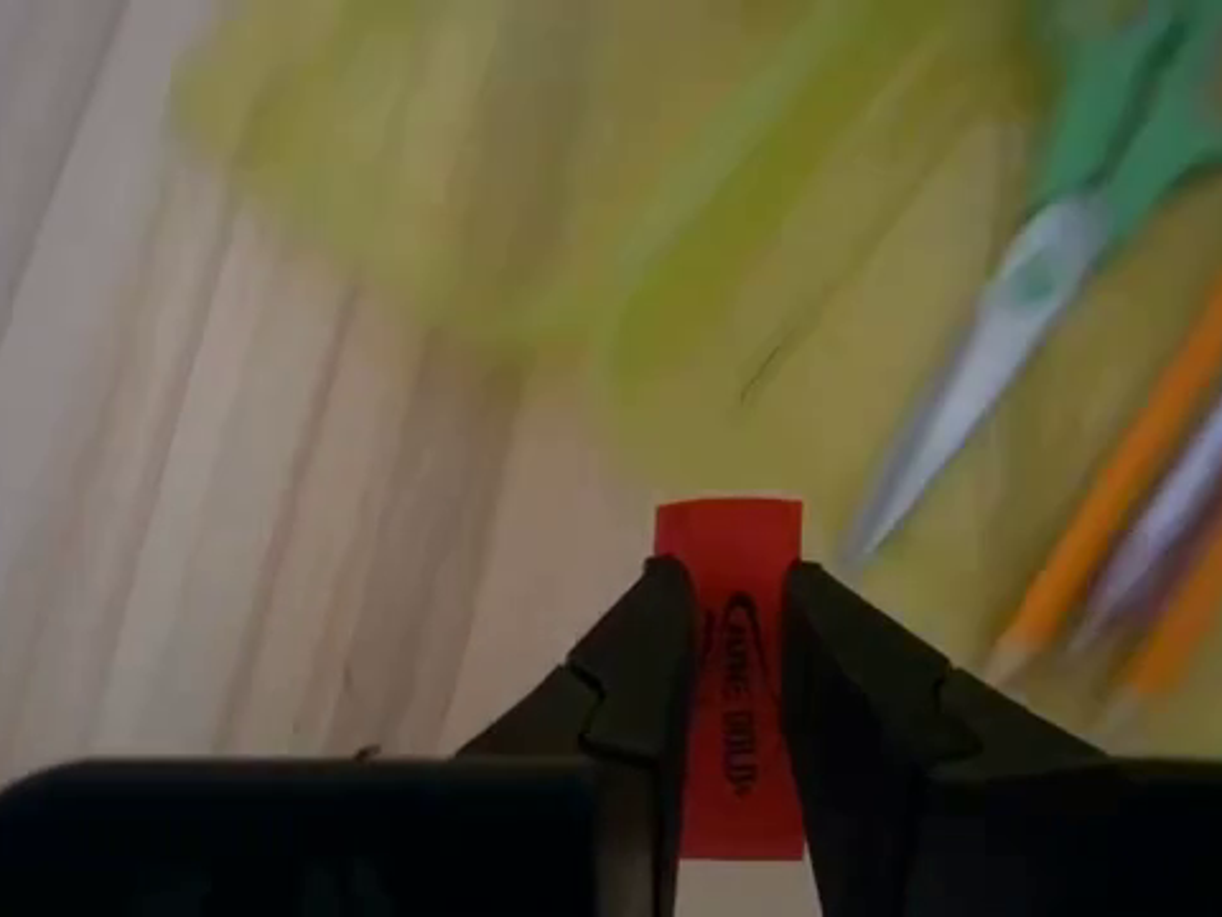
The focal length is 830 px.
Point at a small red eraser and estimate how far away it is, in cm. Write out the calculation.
Pixel: (731, 668)
Endpoints: (727, 500), (730, 859)
Span in pixels = sqrt((730 - 727)**2 + (859 - 500)**2) = 359 px
Real span ~ 4.5 cm
Depth = focal length * real span / span in pixels = 830 * 4.5 / 359 = 10.4 cm
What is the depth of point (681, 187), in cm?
20.6
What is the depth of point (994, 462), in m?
0.183
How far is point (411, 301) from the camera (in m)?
0.206
